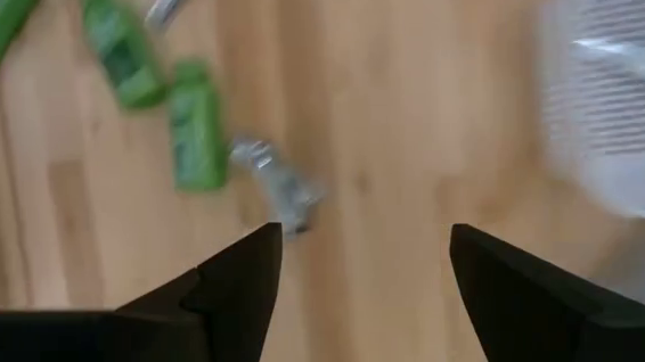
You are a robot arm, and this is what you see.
checking depth order, the spot at <629, 306> or the silvery tube @ <639, 60> nearer the camera? Tell me briefly. -> Should be the spot at <629, 306>.
Tell me if the bottles @ <195, 128> is beyond 100 mm from the camera. True or false? -> True
What distance is there between the bottles @ <195, 128> and the spot at <290, 223>? A rough figure will do. Tell me briefly. -> Approximately 102 mm.
Where along the depth axis is the spot at <422, 241>, counting from the camera? A rough figure will do. Answer in a sentence. -> That's 277 mm.
